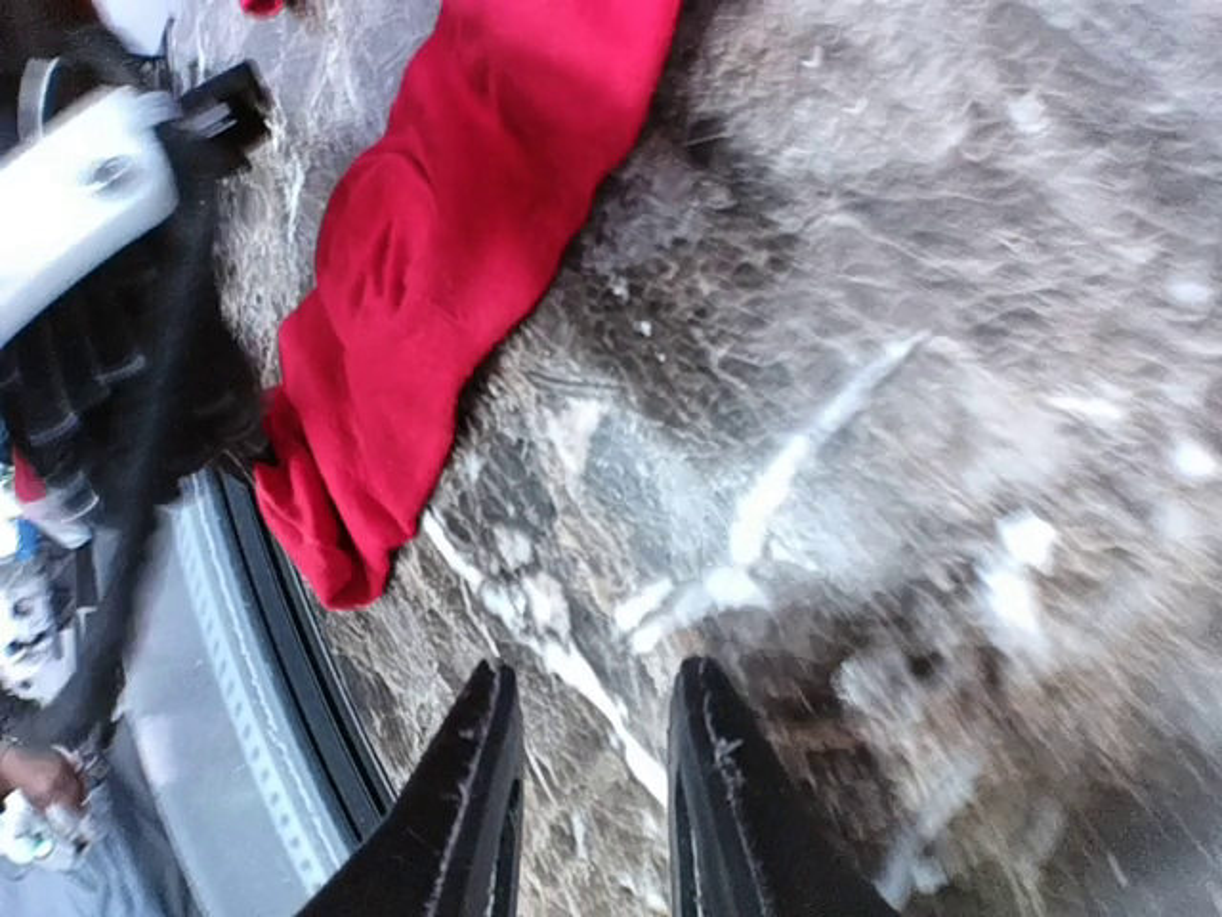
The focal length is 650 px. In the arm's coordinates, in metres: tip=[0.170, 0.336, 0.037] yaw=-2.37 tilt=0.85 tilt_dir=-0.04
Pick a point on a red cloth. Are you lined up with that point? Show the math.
Red cloth: at (451, 220)
Spot straight below the gripper: (712, 639)
Gap right in the picture ≈ -0.048 m
Gap up in the picture ≈ 0.076 m
Picture right, in the arm's axes = (cos(yaw), sin(yaw)) = (cos(-2.37), sin(-2.37)) = (-0.717, -0.697)
Picture up, in the arm's axes = (-sin(yaw), cos(yaw)) = (0.697, -0.717)
Move = gap right · picture right + gap up · picture up = -0.048 · (-0.717, -0.697) + 0.076 · (0.697, -0.717) = (0.087, -0.021) m
Target = tip + move = (0.170, 0.336) + (0.087, -0.021) = (0.257, 0.315) m
Length of the move = √(0.087² + (-0.021)²) = 0.089 m
Lined up (within 0.02 m)? 0.089 ≥ 0.02, so no
